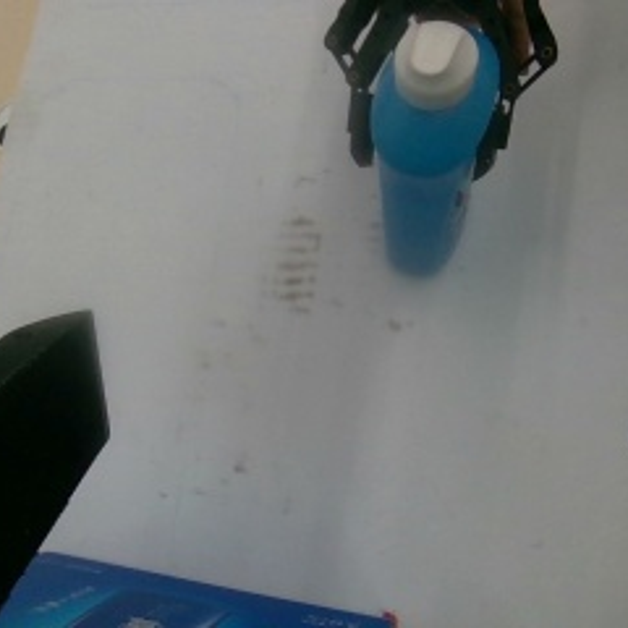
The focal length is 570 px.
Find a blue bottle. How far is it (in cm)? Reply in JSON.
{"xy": [435, 98], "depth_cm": 22.2}
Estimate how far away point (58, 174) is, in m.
0.466
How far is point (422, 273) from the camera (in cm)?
39.9
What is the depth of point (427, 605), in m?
0.355
